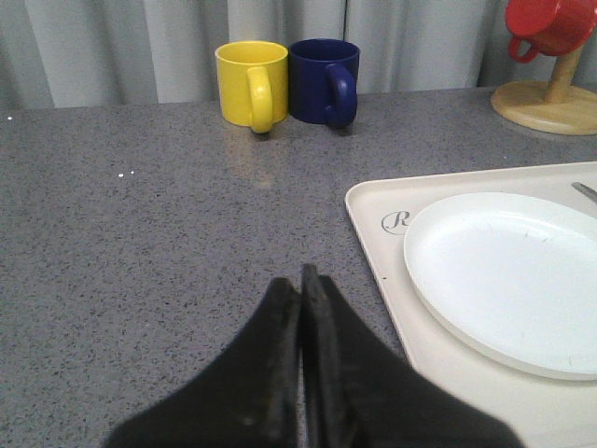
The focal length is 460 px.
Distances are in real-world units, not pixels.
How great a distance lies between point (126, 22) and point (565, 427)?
0.625 m

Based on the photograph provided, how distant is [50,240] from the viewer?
39.4 cm

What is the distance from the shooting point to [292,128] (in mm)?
567

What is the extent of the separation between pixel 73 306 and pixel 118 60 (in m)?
0.402

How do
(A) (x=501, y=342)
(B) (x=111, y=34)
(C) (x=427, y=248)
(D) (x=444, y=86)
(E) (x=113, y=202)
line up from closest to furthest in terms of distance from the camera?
(A) (x=501, y=342) → (C) (x=427, y=248) → (E) (x=113, y=202) → (B) (x=111, y=34) → (D) (x=444, y=86)

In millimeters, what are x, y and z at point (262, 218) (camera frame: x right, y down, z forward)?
(-34, 14, 419)

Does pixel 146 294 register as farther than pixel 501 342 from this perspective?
Yes

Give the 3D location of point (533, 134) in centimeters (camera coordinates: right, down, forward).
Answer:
(28.0, -8.2, 55.3)

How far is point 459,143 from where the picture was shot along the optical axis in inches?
21.10

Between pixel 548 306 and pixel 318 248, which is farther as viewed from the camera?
pixel 318 248

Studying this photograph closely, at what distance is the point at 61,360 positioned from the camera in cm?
29.7

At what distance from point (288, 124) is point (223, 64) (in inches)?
4.17

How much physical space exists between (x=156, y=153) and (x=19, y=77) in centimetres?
27.7

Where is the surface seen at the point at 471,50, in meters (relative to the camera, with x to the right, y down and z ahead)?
(0.241, -0.214, 0.646)

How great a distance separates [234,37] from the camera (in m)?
0.598

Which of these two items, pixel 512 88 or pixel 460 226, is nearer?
pixel 460 226

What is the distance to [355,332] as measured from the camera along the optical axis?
86mm

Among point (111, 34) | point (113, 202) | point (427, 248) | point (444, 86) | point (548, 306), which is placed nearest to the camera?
point (548, 306)

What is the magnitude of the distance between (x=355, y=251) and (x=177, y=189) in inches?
7.54

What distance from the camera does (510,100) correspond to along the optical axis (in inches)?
23.92

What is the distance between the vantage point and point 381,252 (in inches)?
14.95

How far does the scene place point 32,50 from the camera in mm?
601

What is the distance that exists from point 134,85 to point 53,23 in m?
0.122
